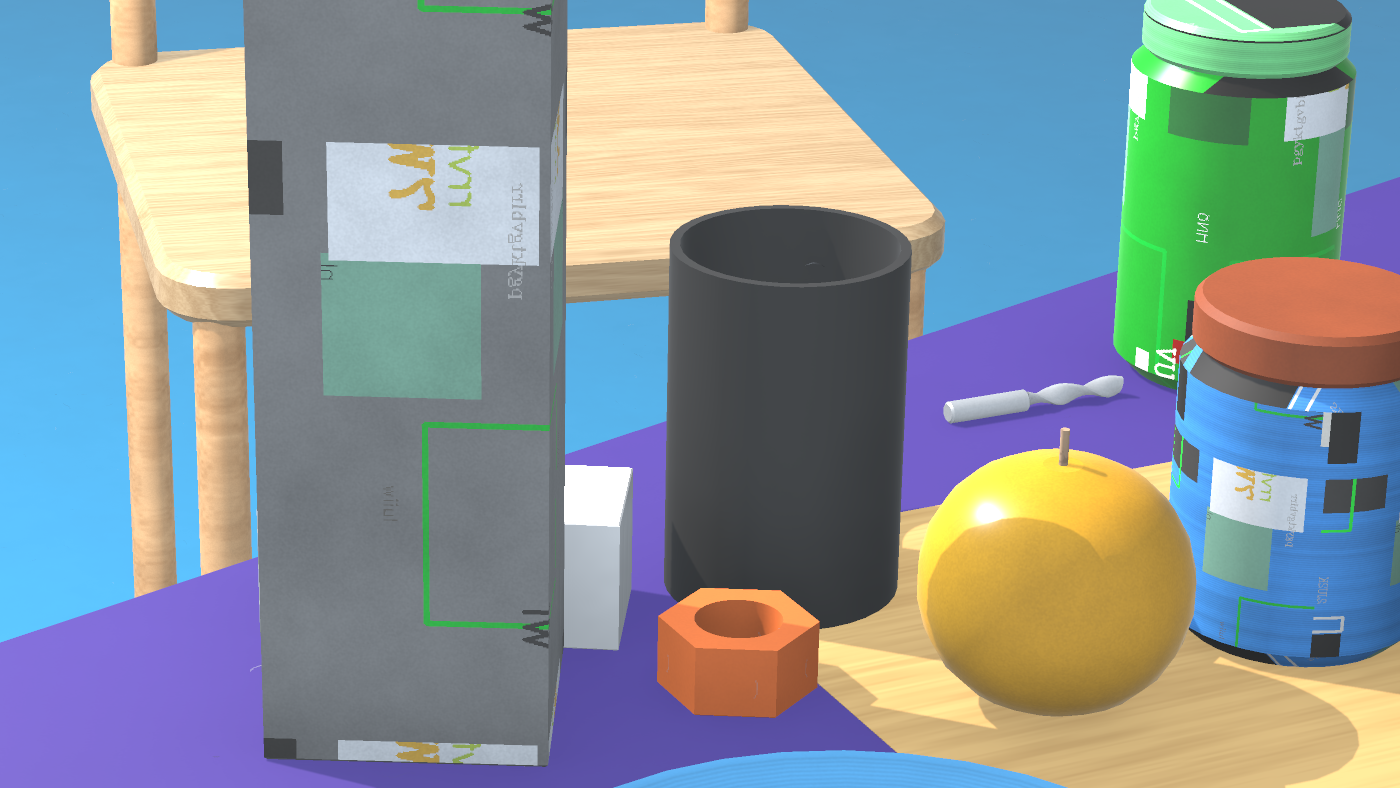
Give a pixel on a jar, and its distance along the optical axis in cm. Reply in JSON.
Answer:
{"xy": [1292, 460], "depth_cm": 101.7}

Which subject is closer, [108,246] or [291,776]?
[291,776]

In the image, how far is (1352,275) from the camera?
41.47 inches

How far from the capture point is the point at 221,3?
406.7 centimetres

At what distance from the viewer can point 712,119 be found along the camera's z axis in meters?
2.219

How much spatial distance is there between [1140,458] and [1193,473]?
0.144 meters

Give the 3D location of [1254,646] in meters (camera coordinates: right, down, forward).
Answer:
(0.155, 0.071, 1.041)

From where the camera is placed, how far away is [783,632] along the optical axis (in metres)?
1.014

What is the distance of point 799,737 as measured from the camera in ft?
3.285

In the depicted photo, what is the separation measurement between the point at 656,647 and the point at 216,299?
94.6 centimetres

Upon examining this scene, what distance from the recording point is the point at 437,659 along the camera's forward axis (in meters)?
0.971

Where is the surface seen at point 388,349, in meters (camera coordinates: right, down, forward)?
(-0.079, -0.011, 0.938)

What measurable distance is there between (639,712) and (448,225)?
16.2 cm

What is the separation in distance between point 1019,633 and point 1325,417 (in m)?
0.108

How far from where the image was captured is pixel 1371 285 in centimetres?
104.6

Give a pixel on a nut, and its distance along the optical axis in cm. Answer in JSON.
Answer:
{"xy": [738, 652], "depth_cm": 100.4}

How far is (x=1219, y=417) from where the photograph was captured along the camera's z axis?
1.026 meters

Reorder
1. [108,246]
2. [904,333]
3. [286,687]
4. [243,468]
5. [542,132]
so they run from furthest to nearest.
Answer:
[108,246] → [243,468] → [904,333] → [286,687] → [542,132]

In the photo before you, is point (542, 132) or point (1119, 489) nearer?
point (542, 132)
